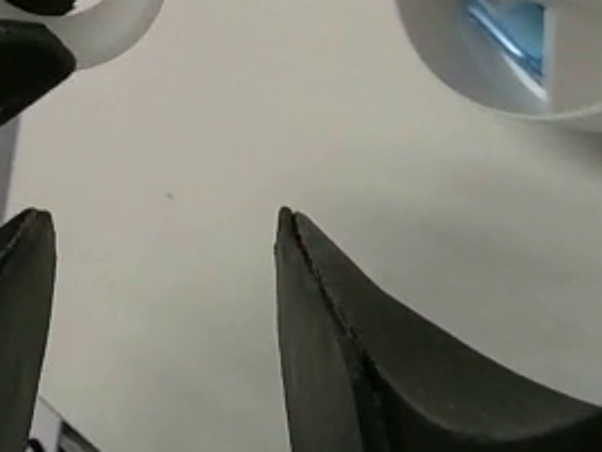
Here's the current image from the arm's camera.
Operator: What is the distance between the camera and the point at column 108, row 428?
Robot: Its depth is about 67.7 cm.
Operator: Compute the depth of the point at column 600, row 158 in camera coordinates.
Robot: 40.3 cm.
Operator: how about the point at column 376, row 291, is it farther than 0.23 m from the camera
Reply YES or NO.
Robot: NO.
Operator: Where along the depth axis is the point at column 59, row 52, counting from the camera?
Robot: Approximately 19.1 cm.
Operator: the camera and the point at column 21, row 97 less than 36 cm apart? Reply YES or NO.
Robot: YES.
